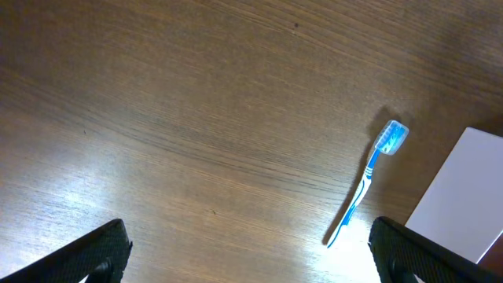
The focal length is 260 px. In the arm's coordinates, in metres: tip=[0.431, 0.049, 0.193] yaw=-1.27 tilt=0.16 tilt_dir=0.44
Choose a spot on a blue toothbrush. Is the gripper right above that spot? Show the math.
Blue toothbrush: pixel (391, 136)
Spot straight below the gripper: (255, 119)
Error right in the image ≈ 0.149 m
Error up in the image ≈ -0.014 m
Image right, in the arm's axes = (cos(yaw), sin(yaw)) = (cos(-1.27), sin(-1.27)) = (0.296, -0.955)
Image up, in the arm's axes = (-sin(yaw), cos(yaw)) = (0.955, 0.296)
Move = error right * image right + error up * image up = 0.149 * (0.296, -0.955) + (-0.014) * (0.955, 0.296) = (0.031, -0.146) m
New position = tip + move = (0.431, 0.049) + (0.031, -0.146) = (0.462, -0.097) m
Distance to move = sqrt(0.031^2 + (-0.146)^2) = 0.149 m
Lined up (within 0.02 m)? 0.149 >= 0.02, so no
